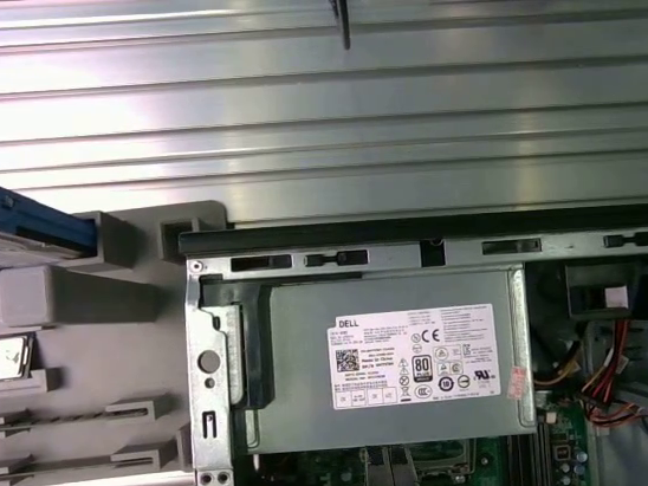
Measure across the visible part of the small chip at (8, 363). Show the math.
Actual size ≈ 3.5 cm
Edges: (5, 335), (10, 380)
Size in the image = √((10 − 5)² + (380 − 335)²) = 45 px
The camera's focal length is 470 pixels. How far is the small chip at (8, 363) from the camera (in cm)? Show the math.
Depth = focal length × actual size / size in the image = 470 × 3.5 / 45 = 36.6 cm
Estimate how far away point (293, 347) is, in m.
0.214
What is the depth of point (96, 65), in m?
0.379
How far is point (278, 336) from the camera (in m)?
0.215
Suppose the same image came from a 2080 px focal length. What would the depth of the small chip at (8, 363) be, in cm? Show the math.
Depth = focal length × actual size / size in the image = 2080 × 3.5 / 45 = 161.8 cm
